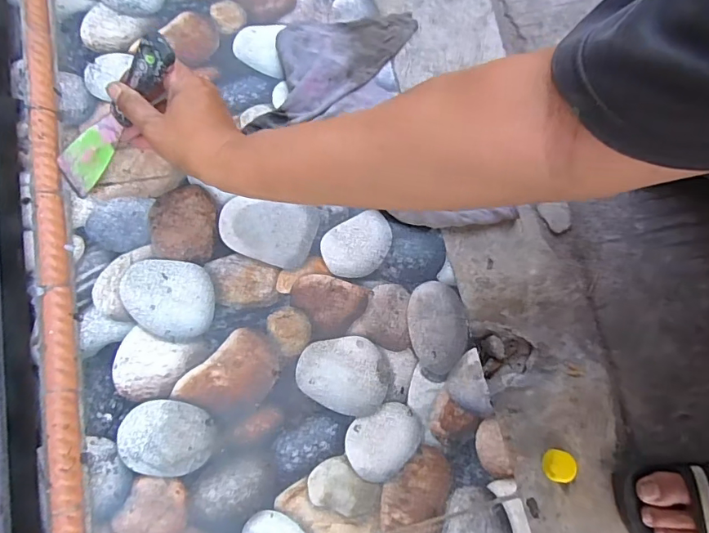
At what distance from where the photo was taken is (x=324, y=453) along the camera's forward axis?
444 millimetres

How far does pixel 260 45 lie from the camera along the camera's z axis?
570 mm

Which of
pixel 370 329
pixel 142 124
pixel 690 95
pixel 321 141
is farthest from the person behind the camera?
pixel 370 329

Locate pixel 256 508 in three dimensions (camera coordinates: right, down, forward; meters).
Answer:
(-0.089, 0.220, 0.422)

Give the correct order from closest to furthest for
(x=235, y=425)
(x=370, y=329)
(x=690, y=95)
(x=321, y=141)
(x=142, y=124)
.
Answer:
(x=690, y=95), (x=321, y=141), (x=142, y=124), (x=235, y=425), (x=370, y=329)

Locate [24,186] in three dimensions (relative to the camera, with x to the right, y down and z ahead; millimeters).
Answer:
(-331, -80, 464)

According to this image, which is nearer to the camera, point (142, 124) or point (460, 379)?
point (142, 124)

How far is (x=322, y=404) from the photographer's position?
1.503 ft

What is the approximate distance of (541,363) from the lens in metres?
0.536

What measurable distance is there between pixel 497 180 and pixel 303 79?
0.326 m

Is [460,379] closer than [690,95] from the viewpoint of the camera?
No

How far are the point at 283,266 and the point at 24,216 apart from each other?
10.11 inches

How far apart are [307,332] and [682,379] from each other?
1.358ft

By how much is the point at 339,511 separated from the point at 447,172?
325 mm

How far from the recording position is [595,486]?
0.473m

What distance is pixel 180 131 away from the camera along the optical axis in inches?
14.41

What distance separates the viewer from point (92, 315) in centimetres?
45.4

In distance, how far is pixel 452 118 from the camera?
28.7cm

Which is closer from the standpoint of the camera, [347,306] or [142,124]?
[142,124]

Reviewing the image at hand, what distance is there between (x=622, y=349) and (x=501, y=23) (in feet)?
1.470

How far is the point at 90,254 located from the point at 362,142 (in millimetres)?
323

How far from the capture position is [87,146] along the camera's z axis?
0.464 metres

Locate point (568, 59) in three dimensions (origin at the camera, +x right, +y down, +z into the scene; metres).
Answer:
(0.113, -0.110, 0.246)
